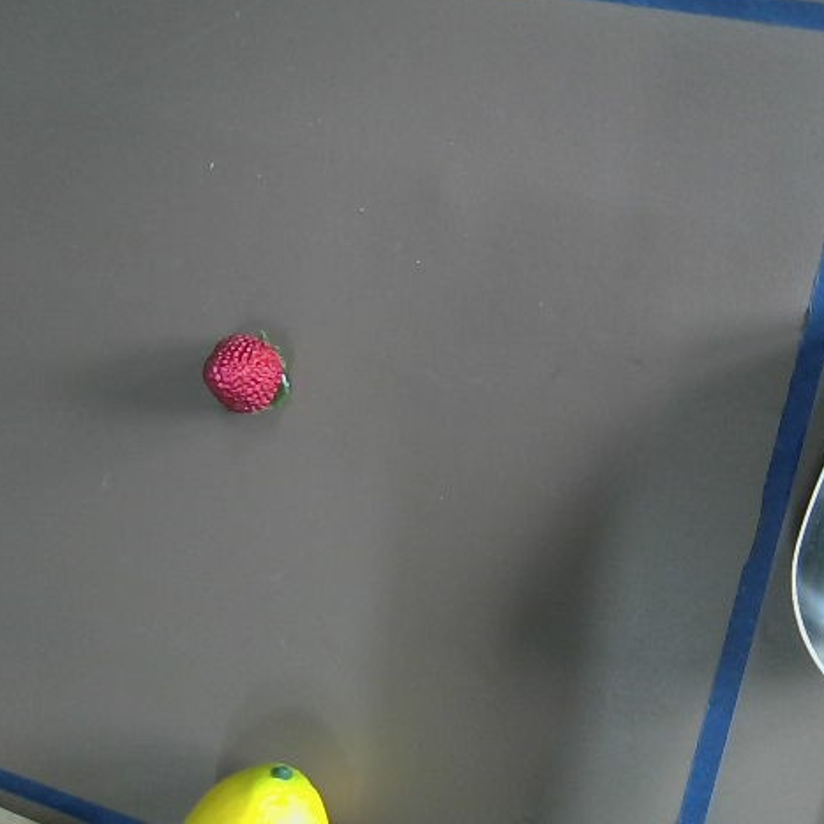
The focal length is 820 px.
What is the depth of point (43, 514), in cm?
37.3
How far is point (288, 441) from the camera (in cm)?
34.7
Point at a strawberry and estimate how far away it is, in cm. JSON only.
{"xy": [244, 369], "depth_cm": 32.5}
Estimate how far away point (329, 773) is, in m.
0.350
